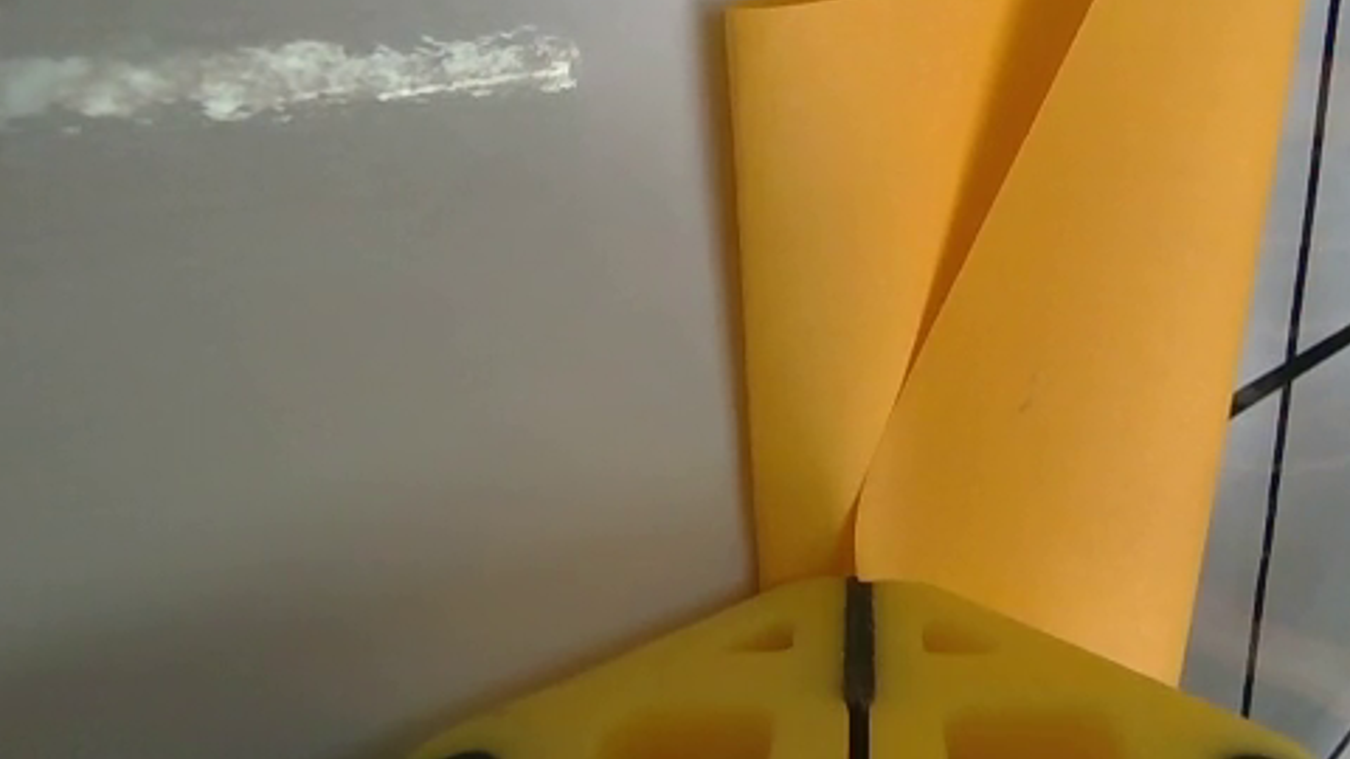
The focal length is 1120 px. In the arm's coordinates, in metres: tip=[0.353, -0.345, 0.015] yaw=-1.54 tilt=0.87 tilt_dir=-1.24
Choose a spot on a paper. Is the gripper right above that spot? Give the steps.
Paper: pixel (1075, 282)
Spot straight below the gripper: (820, 615)
Error right in the picture ≈ 0.022 m
Error up in the picture ≈ 0.027 m
Picture right, in the arm's axes = (cos(yaw), sin(yaw)) = (cos(-1.54), sin(-1.54)) = (0.031, -1.000)
Picture up, in the arm's axes = (-sin(yaw), cos(yaw)) = (1.000, 0.031)
Move = error right × picture right + error up × picture up = 0.022 × (0.031, -1.000) + 0.027 × (1.000, 0.031) = (0.028, -0.021) m
Target = tip + move = (0.353, -0.345) + (0.028, -0.021) = (0.381, -0.366) m
Distance to move = √(0.028² + (-0.021)²) = 0.035 m
Lined up (within 0.02 m)? 0.035 ≥ 0.02, so no
